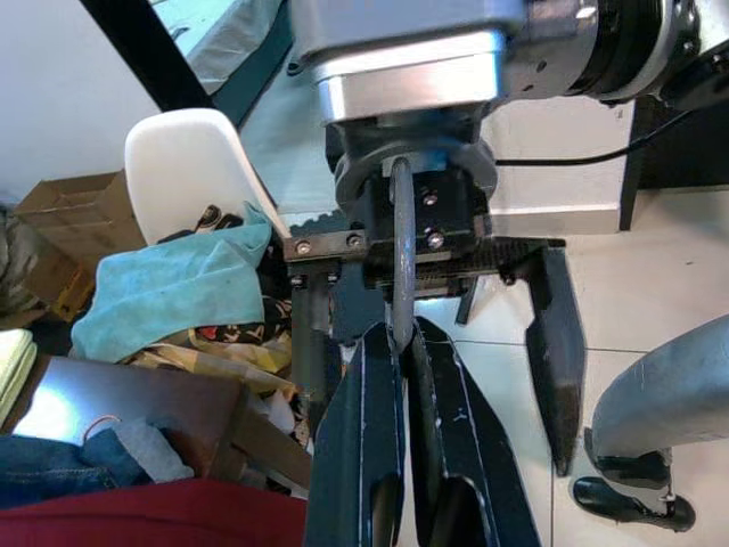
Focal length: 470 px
which farther point <359, 462> vs point <497, 55> - point <497, 55>
which farther point <207, 209> vs point <527, 76> - point <207, 209>
which farther point <185, 517> vs point <247, 168> - point <247, 168>
est. distance point <497, 55> to point <247, 168> - 69.8 cm
point <435, 491> depth estimate - 6.6 cm
